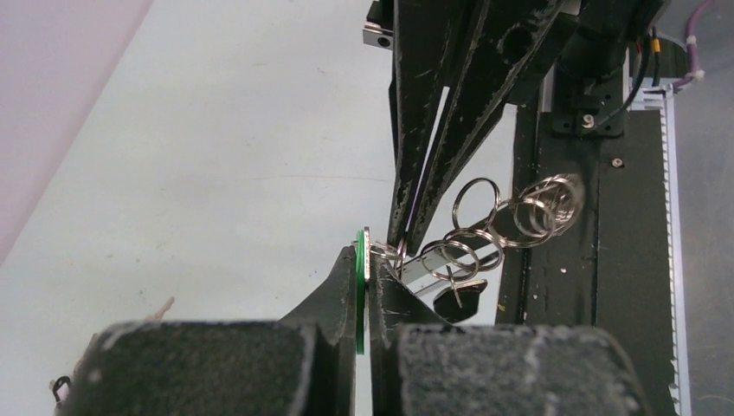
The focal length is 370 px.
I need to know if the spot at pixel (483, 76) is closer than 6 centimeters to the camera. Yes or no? No
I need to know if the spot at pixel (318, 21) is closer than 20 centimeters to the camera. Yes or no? No
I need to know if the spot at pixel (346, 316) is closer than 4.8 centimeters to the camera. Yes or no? No
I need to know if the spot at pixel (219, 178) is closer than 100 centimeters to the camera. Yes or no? Yes
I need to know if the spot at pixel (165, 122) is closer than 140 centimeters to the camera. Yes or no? Yes
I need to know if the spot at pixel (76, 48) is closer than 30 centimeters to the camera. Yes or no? No
